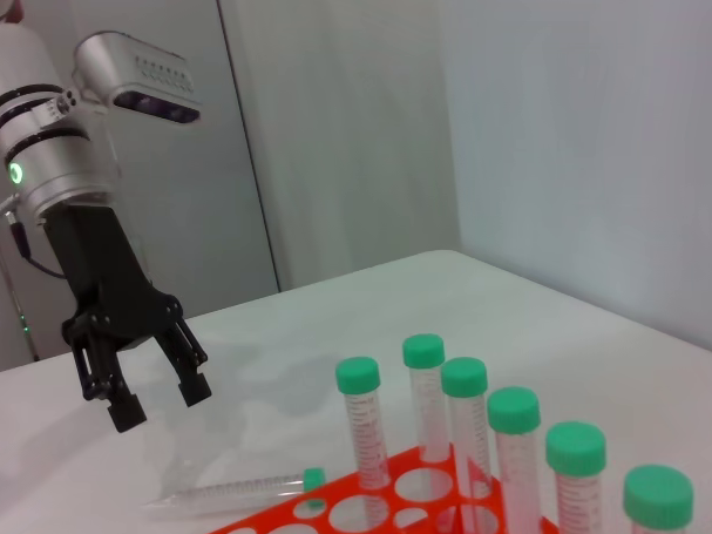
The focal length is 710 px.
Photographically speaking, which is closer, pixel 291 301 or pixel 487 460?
pixel 487 460

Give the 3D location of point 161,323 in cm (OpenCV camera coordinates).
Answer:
(-12.5, 3.6, 45.8)

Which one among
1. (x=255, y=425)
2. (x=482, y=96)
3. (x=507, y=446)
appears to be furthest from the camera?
(x=482, y=96)

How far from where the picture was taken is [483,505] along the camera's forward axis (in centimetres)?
33.0

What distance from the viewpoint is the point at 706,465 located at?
0.440 m

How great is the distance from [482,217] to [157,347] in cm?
38.7

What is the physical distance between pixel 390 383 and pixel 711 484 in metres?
0.253

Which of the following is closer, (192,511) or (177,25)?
(192,511)

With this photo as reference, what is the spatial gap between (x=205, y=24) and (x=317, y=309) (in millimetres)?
1045

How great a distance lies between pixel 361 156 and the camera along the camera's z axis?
4.082 feet

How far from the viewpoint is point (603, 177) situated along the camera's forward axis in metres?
0.633

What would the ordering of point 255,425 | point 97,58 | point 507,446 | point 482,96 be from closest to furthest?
point 507,446, point 97,58, point 255,425, point 482,96

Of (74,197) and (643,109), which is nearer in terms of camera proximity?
(74,197)

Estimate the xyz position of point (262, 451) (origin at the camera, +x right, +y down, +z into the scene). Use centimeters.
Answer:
(-6.9, 13.5, 52.2)

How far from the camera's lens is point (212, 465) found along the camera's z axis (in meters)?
0.513

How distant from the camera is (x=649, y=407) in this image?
0.510 m

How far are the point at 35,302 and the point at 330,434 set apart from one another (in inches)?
57.38

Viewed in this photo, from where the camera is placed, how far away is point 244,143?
1.692 metres

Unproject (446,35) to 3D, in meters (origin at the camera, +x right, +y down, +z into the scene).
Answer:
(0.099, -0.253, 0.785)

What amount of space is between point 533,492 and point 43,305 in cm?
170.4

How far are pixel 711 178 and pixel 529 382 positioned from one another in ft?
0.669

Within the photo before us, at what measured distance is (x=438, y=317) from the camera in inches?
28.15

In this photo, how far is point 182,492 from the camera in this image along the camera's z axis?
483 millimetres
